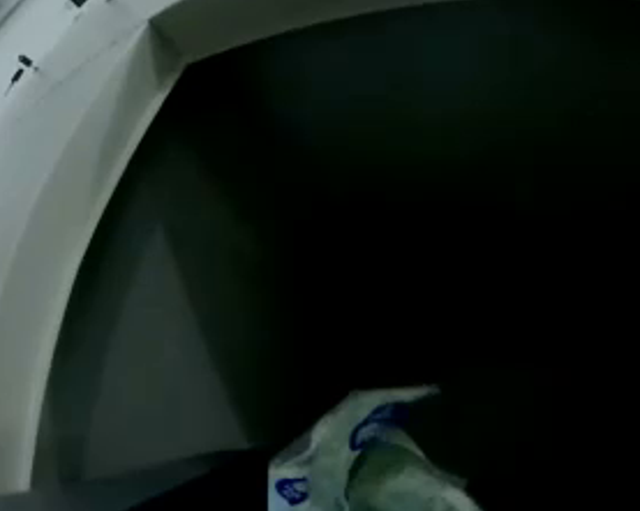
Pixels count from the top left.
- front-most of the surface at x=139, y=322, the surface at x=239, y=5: surface at x=239, y=5
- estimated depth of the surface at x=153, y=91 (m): 0.136
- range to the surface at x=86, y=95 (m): 0.118
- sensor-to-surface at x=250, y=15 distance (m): 0.113
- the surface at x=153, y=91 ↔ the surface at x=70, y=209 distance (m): 0.057
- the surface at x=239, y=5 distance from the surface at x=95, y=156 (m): 0.073
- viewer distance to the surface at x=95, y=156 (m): 0.122
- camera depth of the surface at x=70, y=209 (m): 0.116
